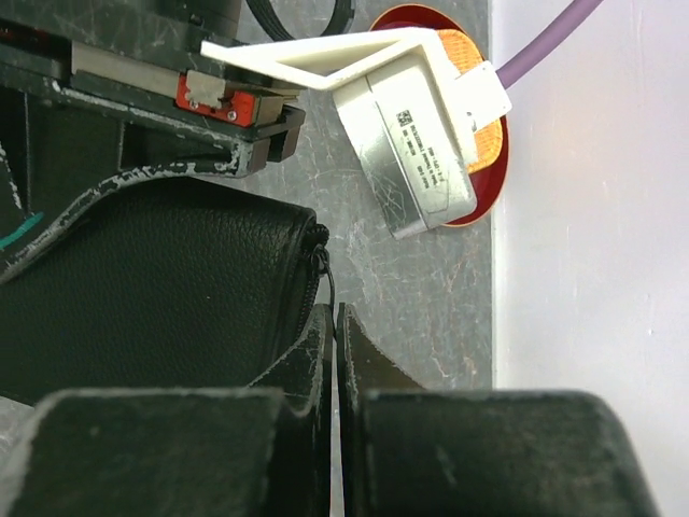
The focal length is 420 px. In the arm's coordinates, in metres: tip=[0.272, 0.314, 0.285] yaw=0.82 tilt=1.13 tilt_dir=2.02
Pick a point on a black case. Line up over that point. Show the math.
Black case: pixel (183, 284)
Spot straight below the gripper: (148, 318)
Error right in the picture ≈ -0.046 m (measured parallel to the ground, though from here the point appears right of the landing spot)
Error up in the picture ≈ 0.012 m
Picture right, in the arm's axes = (cos(yaw), sin(yaw)) = (cos(0.82), sin(0.82)) = (0.682, 0.731)
Picture up, in the arm's axes = (-sin(yaw), cos(yaw)) = (-0.731, 0.682)
Move = error right · picture right + error up · picture up = -0.046 · (0.682, 0.731) + 0.012 · (-0.731, 0.682) = (-0.040, -0.025) m
New position = tip + move = (0.272, 0.314) + (-0.040, -0.025) = (0.232, 0.289) m
Length of the move = √((-0.040)² + (-0.025)²) = 0.047 m
Lined up before the move (within 0.02 m)? 0.047 ≥ 0.02, so no
